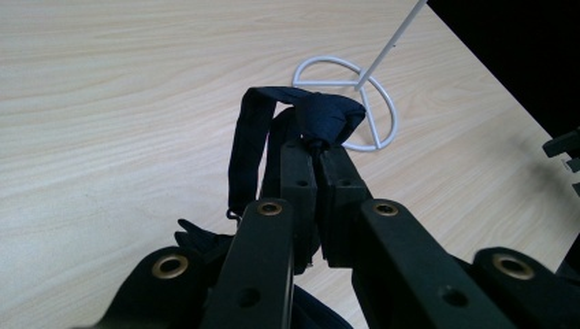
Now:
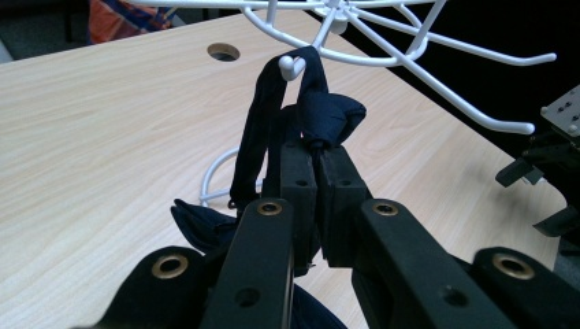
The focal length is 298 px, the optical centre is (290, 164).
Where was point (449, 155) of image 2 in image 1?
[501, 125]
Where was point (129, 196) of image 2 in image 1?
[235, 65]
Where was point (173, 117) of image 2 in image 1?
[273, 17]
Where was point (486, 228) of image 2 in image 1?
[521, 191]
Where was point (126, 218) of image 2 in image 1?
[232, 80]
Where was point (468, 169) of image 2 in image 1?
[516, 141]
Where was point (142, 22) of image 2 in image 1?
out of view
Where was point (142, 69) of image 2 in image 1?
out of view
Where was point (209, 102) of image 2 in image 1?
[303, 15]
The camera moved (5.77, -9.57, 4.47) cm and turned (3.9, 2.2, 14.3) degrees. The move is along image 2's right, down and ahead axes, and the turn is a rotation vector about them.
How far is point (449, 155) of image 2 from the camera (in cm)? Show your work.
In image 1: (501, 125)
Lens distortion: small
With the camera's turn undone = (501, 125) rotated by (-3.9, -2.2, -14.3) degrees = (469, 98)
Parallax in y = 98 - 155 = -57 px
Pixels from centre = 98 - 164 = -66 px
Depth = (focal length * move down - pixels from centre * move ahead) / parallax = (298 * (-9.57) - (-66) * 4.47) / (-57) = (-2851.86 - (-295.02)) / (-57) = -2556.84 / (-57) = 44.9 cm
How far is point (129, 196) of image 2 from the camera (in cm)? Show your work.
In image 1: (235, 65)
Lens distortion: small
With the camera's turn undone = (235, 65) rotated by (-3.9, -2.2, -14.3) degrees = (204, 104)
Parallax in y = 104 - 196 = -92 px
Pixels from centre = 104 - 164 = -60 px
Depth = (focal length * move down - pixels from centre * move ahead) / parallax = (298 * (-9.57) - (-60) * 4.47) / (-92) = (-2851.86 - (-268.2)) / (-92) = -2583.66 / (-92) = 28.1 cm
